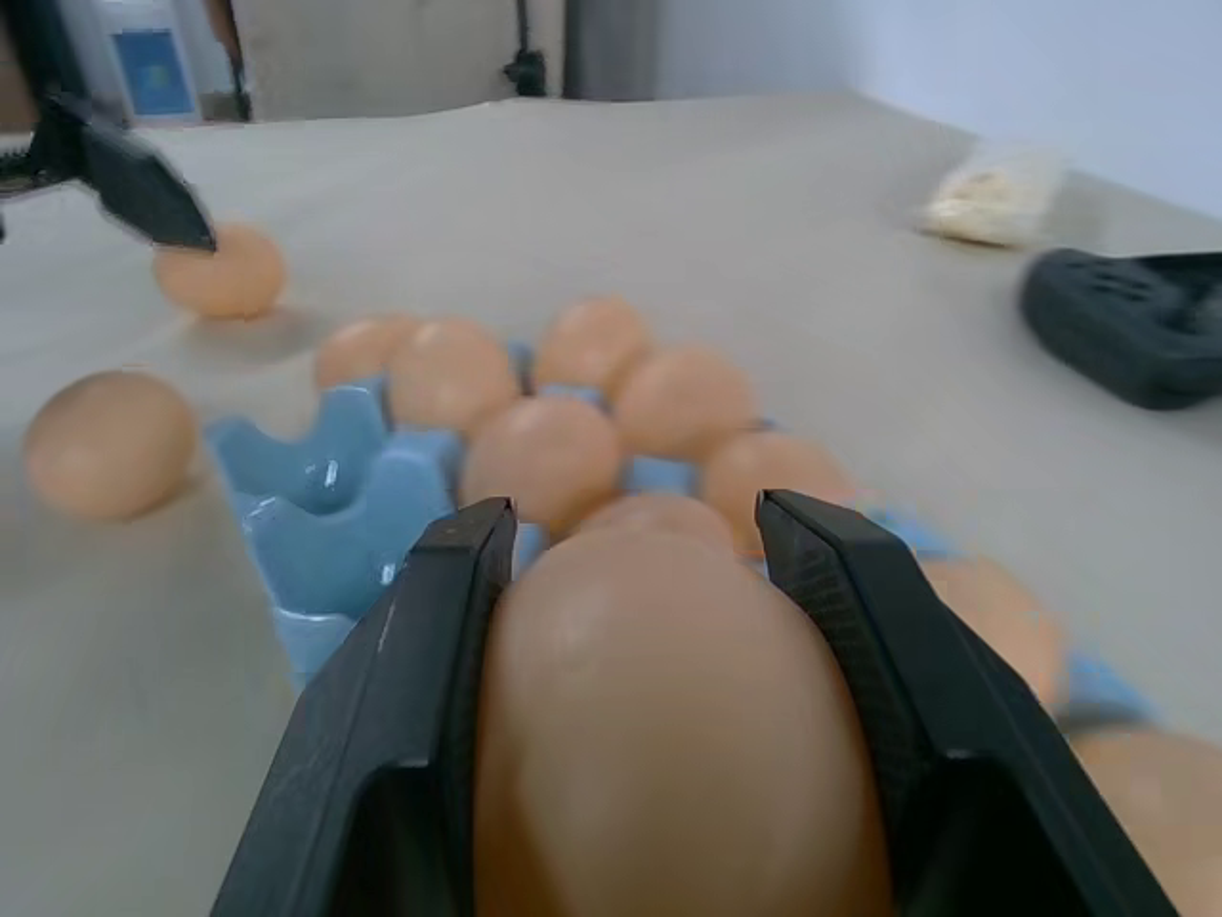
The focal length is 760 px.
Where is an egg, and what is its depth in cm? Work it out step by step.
Location: (107, 449)
Edges: (109, 371), (109, 518)
Apparent size = 518 - 371 = 147 px
Actual size ≈ 4.6 cm
Distance from the camera = focal length * actual size / apparent size = 760 * 4.6 / 147 = 23.8 cm
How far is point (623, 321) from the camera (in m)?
0.268
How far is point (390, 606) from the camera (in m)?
0.070
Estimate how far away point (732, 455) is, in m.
0.204
